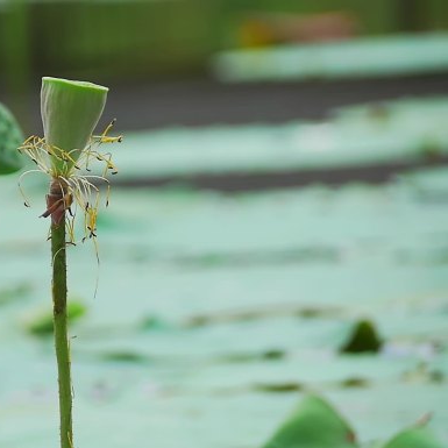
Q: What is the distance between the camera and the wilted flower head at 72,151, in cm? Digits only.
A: 149
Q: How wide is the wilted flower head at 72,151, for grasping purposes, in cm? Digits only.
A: 7
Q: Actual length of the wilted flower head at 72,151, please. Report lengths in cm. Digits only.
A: 12
